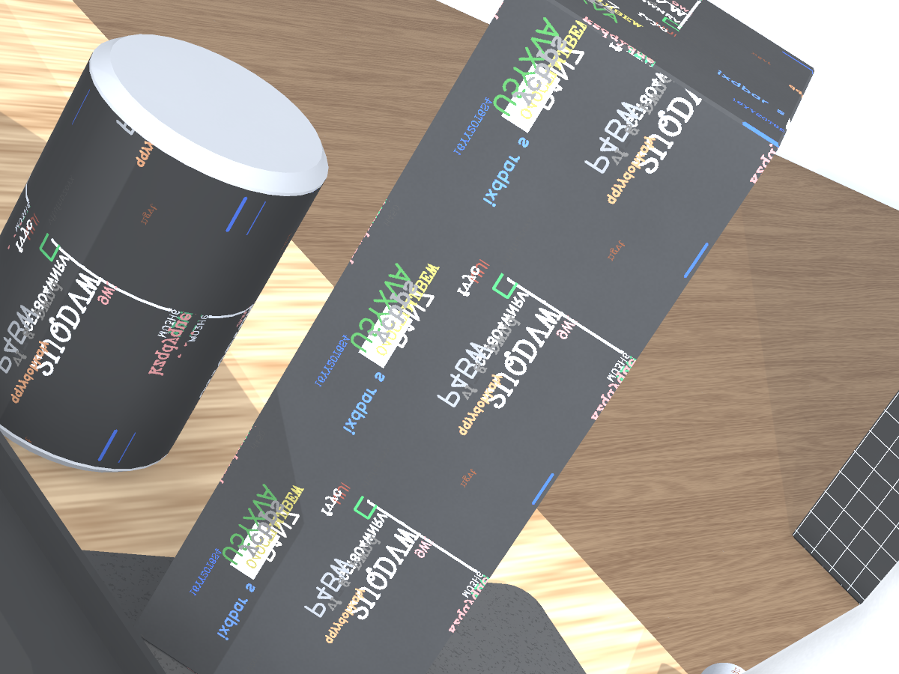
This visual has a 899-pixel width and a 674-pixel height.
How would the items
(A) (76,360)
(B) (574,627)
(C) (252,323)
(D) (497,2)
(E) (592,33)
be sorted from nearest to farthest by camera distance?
(E) (592,33) → (A) (76,360) → (B) (574,627) → (C) (252,323) → (D) (497,2)

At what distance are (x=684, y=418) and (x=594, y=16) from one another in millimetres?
2707

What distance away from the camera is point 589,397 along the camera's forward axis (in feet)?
1.829

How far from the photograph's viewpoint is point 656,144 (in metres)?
0.532

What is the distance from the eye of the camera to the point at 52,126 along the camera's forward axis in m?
0.838

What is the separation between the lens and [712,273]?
3.727m

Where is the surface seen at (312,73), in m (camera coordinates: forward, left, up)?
(3.557, 0.212, 0.408)

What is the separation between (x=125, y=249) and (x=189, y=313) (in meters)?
0.027

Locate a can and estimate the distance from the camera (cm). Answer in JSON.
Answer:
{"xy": [144, 248], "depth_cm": 62.8}

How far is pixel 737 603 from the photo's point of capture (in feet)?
9.354

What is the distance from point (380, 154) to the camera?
3433mm

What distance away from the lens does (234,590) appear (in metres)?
0.601

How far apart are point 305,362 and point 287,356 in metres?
0.215

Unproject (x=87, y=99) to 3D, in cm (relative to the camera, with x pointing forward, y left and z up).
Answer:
(62.9, 9.9, 6.5)

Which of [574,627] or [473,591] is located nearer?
[473,591]

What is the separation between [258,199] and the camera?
2.054 ft

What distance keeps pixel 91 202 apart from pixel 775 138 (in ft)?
0.655

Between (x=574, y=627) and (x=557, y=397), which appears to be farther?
(x=574, y=627)
